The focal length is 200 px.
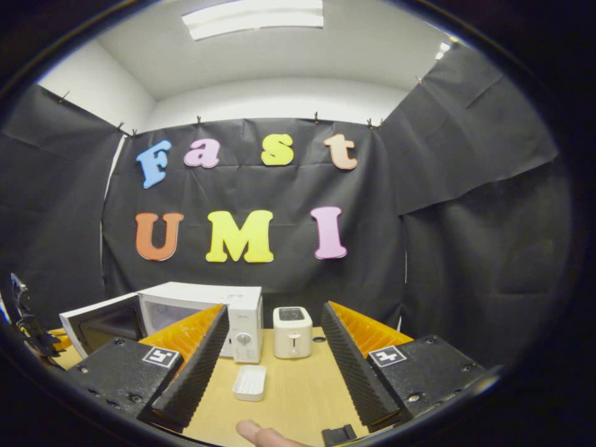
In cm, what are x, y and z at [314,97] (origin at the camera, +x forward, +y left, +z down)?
(143.3, -19.7, -126.2)

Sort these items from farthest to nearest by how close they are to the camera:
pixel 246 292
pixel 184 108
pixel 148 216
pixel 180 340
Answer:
pixel 184 108, pixel 148 216, pixel 246 292, pixel 180 340

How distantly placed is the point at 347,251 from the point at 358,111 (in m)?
1.34

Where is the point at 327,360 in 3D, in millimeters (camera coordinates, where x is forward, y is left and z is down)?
(494, -118, 497)

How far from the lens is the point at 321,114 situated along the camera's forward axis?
1227 mm

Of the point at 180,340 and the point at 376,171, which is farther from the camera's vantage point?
the point at 376,171

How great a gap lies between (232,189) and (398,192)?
0.93 metres

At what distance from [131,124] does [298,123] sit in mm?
1608

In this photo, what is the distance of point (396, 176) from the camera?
103.3 centimetres

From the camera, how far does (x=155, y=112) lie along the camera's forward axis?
1361 mm

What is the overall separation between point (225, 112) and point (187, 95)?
2.457 ft

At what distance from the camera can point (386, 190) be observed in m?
1.05

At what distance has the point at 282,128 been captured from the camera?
1.15 m

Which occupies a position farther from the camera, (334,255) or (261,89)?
(261,89)

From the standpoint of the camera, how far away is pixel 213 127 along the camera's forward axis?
1.08m

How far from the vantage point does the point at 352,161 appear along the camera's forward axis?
1.11 m

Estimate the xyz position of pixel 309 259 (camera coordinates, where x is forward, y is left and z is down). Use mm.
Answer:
(967, -60, 199)

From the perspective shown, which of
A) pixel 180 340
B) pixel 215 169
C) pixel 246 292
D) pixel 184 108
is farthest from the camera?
pixel 184 108

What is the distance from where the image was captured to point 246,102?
137.2 cm

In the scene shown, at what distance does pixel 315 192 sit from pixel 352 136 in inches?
21.52

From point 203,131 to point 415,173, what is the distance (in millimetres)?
1293

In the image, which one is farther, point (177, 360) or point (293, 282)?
point (293, 282)

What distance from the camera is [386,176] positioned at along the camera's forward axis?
3.527ft
